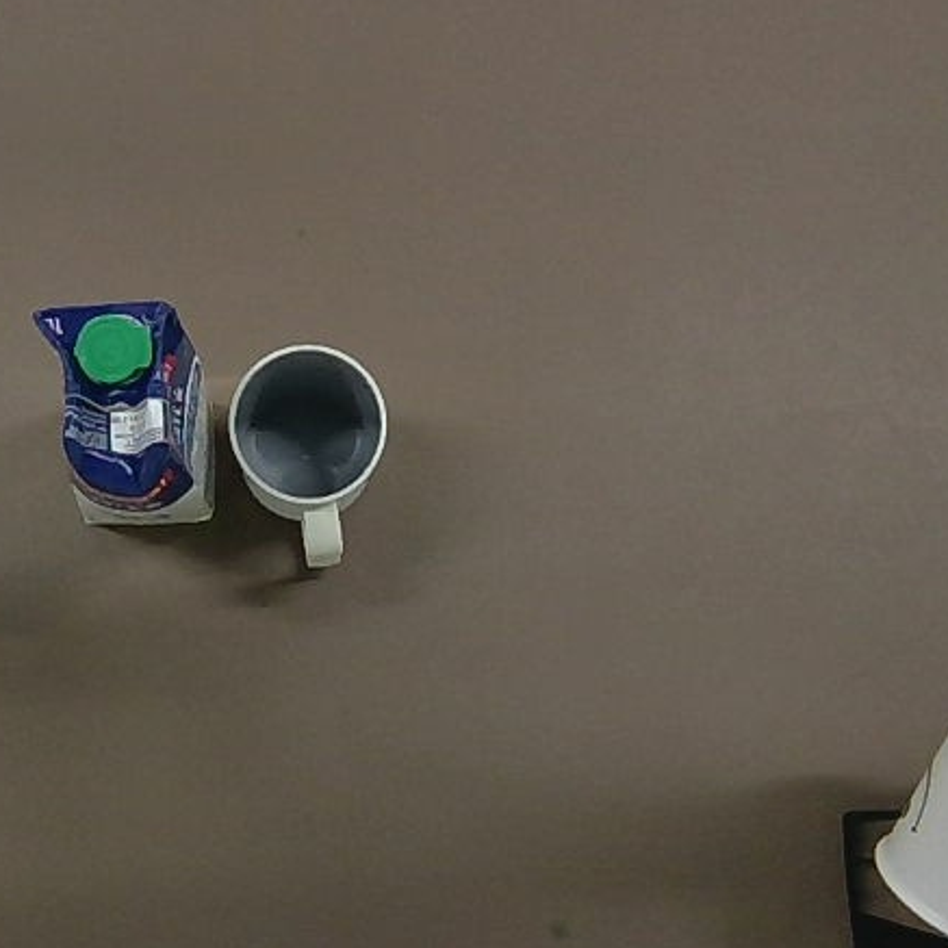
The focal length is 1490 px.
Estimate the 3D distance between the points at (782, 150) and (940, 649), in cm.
30.6
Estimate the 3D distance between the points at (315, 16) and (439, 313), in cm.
19.5
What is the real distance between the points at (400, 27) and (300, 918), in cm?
52.7
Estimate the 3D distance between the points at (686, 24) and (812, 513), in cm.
30.1
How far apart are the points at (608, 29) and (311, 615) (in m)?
0.394
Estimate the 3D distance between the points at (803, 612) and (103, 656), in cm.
40.1
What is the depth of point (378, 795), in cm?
84.3
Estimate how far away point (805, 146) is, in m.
0.882
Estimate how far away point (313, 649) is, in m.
0.851
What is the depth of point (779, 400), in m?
0.872
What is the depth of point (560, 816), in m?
0.842
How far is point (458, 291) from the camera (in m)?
0.874
